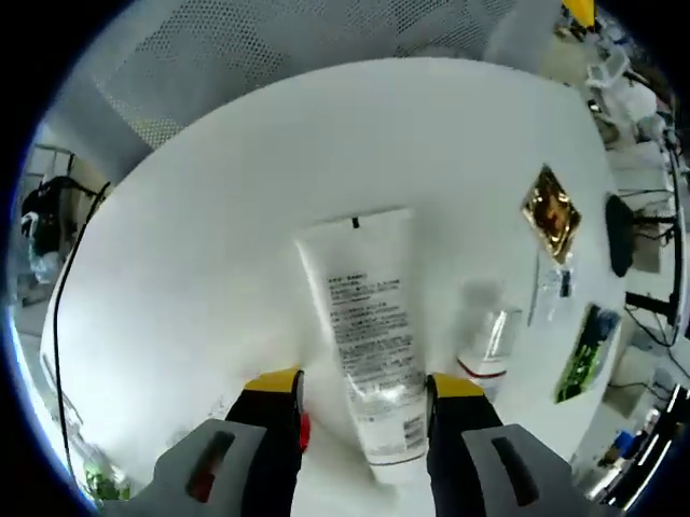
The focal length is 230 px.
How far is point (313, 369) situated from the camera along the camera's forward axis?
12.6 centimetres

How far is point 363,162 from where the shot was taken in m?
0.12

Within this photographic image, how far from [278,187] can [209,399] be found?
0.517 ft

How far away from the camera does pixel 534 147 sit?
123 mm

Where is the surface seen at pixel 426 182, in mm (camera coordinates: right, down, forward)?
(38, -50, 119)

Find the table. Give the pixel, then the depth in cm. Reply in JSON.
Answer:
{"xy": [216, 215], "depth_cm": 11.1}

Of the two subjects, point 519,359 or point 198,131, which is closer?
point 198,131

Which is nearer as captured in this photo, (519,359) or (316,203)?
(316,203)

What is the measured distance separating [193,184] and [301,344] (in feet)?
0.39

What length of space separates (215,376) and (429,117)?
0.22 metres

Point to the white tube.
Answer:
[367, 345]

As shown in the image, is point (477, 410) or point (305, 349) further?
point (305, 349)

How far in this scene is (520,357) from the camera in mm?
140

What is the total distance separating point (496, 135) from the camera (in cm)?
12.0

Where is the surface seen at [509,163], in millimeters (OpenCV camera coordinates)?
(106, -76, 123)

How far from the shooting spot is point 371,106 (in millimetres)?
111

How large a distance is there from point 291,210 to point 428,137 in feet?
0.30

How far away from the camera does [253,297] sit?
118mm

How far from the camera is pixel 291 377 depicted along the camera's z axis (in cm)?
9.2
